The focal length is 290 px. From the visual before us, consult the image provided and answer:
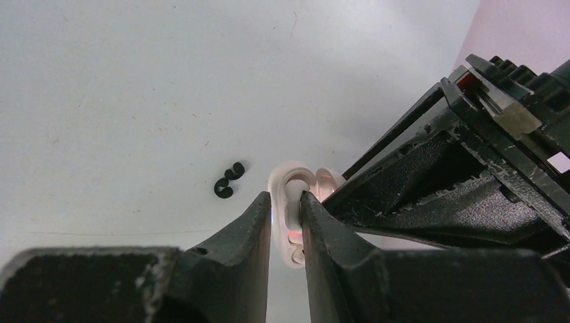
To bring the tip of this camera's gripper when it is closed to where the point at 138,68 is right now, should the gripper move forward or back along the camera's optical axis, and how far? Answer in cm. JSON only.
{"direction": "forward", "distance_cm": 13.4}

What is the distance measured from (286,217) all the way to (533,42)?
656 millimetres

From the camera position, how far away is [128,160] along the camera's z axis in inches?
12.05

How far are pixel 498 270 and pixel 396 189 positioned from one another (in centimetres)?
9.0

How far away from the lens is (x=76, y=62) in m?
0.26

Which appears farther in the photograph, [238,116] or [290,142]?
[290,142]

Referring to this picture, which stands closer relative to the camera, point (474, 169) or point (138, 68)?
point (474, 169)

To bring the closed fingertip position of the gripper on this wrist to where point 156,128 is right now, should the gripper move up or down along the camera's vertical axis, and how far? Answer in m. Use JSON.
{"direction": "up", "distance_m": 0.054}

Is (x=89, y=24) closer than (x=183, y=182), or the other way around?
(x=89, y=24)

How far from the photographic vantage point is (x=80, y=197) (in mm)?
292

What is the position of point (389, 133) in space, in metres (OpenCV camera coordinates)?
(0.052, -0.015, 0.147)

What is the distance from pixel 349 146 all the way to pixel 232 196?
0.711 feet

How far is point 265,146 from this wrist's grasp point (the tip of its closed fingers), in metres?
0.25

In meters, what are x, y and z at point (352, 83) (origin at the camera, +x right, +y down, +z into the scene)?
(0.101, -0.122, 0.448)

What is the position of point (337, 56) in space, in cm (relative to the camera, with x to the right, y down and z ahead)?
(7.1, -15.2, 41.5)

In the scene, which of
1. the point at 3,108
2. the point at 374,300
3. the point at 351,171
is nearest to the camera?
the point at 374,300

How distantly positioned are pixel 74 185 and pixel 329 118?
332mm

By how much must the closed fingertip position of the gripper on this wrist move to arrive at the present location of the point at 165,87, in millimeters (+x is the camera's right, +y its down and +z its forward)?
(-128, -96, 153)

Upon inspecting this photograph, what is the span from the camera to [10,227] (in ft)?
0.88

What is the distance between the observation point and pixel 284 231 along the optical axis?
0.504ft

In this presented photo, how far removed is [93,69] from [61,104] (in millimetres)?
42

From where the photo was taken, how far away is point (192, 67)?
31.1 cm

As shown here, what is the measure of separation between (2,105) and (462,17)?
688 millimetres

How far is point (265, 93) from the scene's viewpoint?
370mm

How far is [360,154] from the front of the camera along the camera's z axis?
0.51 meters

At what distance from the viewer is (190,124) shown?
1.084ft

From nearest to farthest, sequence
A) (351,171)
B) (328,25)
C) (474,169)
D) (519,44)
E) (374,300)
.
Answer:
(374,300) → (474,169) → (351,171) → (328,25) → (519,44)
